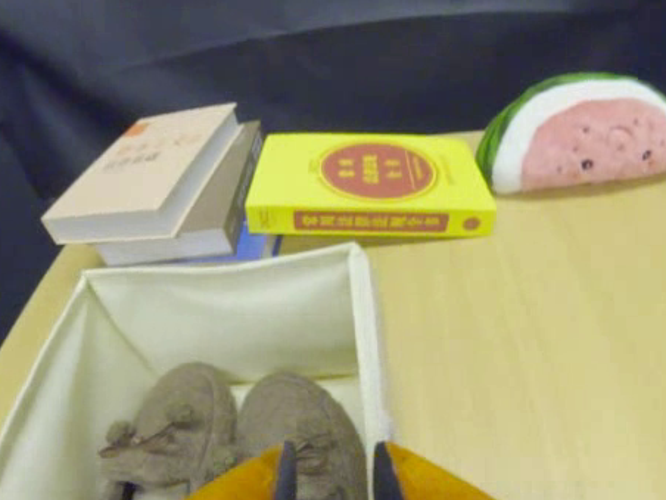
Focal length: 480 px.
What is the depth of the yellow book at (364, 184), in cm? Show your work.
Actual span ≈ 26.3 cm
Endpoints: (253, 182), (487, 188)
Apparent span = √((487 − 253)² + (188 − 182)²) = 234 px
Depth = focal length × actual span ÷ apparent span = 480 × 26.3 ÷ 234 = 53.9 cm
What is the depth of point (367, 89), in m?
0.787
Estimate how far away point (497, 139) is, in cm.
54.8
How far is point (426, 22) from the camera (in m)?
0.710
